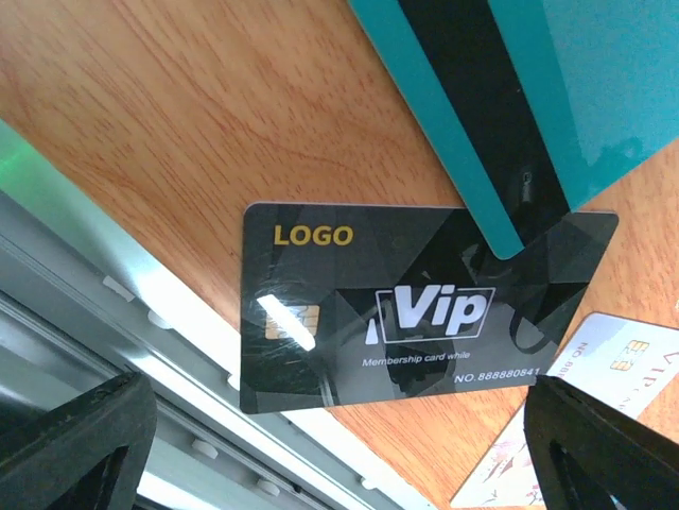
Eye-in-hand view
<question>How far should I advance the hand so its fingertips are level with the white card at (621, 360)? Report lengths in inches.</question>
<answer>about 1.0 inches</answer>
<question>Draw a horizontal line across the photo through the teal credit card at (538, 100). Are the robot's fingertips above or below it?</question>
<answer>below</answer>
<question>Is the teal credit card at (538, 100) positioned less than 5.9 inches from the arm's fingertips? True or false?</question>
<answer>true</answer>
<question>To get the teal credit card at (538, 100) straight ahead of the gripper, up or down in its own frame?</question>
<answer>up</answer>
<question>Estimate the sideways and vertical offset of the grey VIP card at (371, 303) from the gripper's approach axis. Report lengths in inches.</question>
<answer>right 0.3 inches / up 0.9 inches</answer>
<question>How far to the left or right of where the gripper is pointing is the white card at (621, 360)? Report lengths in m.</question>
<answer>right 0.084 meters</answer>
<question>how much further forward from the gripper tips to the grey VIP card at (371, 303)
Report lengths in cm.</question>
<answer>about 0.5 centimeters</answer>
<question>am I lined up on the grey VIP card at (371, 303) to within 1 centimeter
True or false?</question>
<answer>false</answer>
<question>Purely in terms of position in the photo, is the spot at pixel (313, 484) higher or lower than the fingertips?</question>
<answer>lower</answer>
